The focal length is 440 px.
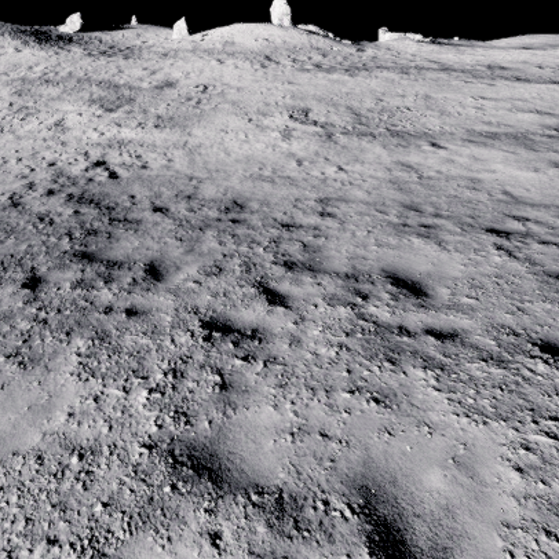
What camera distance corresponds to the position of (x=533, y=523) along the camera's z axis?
3.00 metres

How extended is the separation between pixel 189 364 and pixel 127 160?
13.6 meters

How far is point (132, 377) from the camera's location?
16.2 feet

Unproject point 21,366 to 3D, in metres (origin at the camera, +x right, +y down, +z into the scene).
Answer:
(-2.96, 1.01, 5.31)

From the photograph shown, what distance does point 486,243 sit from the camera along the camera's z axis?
777cm

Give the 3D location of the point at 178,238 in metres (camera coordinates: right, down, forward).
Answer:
(-2.01, -0.81, 9.03)

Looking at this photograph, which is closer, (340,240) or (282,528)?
(282,528)

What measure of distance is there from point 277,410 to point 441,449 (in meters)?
1.54

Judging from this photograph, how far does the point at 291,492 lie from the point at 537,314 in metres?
3.97

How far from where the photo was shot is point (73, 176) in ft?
49.3

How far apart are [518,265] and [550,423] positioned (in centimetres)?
367

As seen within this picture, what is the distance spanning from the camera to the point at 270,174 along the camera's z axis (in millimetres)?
13871

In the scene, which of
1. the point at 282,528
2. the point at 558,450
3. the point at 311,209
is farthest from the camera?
the point at 311,209

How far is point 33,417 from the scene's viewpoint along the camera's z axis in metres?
4.51

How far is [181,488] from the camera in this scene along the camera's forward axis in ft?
11.8

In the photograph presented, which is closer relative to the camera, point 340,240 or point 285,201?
point 340,240

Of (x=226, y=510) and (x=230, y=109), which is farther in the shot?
(x=230, y=109)

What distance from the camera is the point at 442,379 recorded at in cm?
447

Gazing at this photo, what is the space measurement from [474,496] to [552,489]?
1.99ft

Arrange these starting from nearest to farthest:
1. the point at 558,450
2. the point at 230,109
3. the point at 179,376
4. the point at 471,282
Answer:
1. the point at 558,450
2. the point at 179,376
3. the point at 471,282
4. the point at 230,109

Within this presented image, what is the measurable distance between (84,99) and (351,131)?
1944 cm

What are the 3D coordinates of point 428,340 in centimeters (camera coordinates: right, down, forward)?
(179, 73, 513)

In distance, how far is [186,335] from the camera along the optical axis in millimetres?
5666
